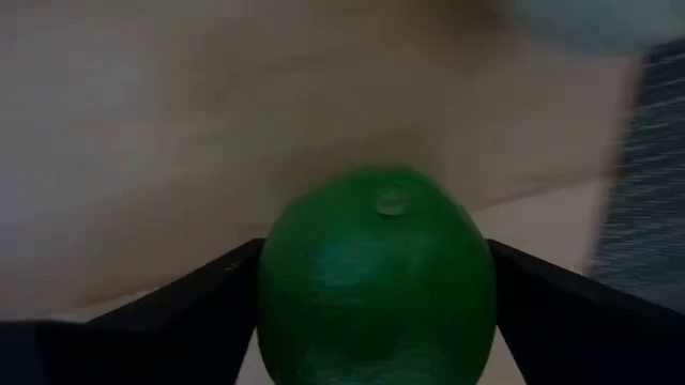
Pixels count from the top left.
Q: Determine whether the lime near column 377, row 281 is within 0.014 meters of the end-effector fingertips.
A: no
